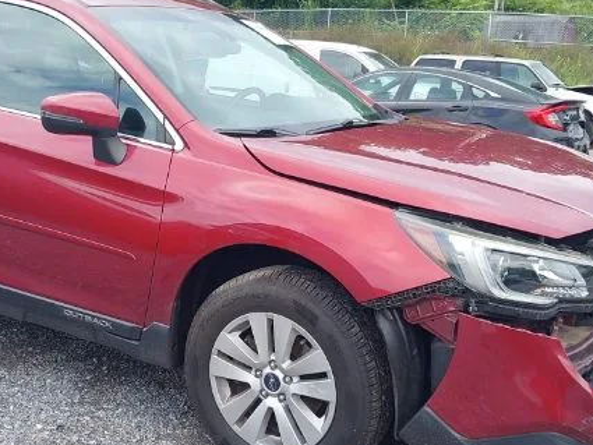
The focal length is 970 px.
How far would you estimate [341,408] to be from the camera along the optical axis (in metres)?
3.21

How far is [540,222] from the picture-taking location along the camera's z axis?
10.3ft

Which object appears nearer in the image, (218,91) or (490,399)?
(490,399)

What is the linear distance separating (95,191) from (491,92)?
10.6 meters

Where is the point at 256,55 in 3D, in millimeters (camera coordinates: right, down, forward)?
(-186, -759, 4432)

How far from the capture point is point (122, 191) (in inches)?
143

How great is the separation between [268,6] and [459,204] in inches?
1389

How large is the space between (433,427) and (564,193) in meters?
0.94

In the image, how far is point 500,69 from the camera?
18279mm

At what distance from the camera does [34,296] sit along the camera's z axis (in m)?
3.94

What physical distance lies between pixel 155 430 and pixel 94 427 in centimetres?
25

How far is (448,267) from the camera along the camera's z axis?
3038 millimetres

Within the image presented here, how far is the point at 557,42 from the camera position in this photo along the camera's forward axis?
25.2 metres

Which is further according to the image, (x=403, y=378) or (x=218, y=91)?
(x=218, y=91)

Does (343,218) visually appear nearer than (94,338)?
Yes

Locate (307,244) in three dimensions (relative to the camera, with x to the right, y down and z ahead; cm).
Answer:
(4, 7, 324)

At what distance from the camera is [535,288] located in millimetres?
3031

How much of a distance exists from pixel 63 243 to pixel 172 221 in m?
0.55

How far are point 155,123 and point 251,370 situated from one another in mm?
1001

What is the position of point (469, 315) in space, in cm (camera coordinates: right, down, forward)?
(53, 29, 302)

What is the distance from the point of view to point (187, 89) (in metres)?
3.80
